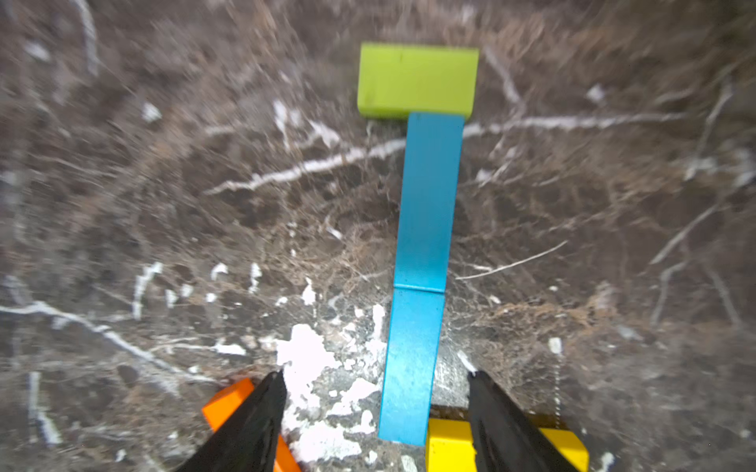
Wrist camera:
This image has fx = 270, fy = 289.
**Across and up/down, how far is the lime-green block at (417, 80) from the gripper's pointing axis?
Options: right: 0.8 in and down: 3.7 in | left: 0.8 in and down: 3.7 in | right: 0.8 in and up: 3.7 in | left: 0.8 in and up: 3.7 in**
right: 0.8 in and up: 3.7 in

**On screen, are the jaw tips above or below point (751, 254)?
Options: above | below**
below

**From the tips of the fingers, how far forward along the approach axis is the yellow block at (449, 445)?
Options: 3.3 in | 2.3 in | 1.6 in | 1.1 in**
1.1 in

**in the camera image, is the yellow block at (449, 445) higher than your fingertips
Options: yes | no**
no

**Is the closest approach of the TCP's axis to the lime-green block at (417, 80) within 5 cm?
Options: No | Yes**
No

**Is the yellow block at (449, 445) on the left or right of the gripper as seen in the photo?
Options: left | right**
right

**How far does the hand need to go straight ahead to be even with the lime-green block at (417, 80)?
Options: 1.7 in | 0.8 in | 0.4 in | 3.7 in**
3.7 in

